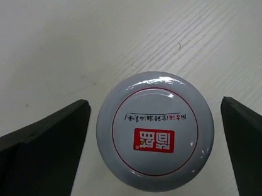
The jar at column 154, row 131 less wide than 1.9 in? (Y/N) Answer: N
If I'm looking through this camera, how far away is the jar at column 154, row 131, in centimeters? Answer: Depth: 12.4 cm.
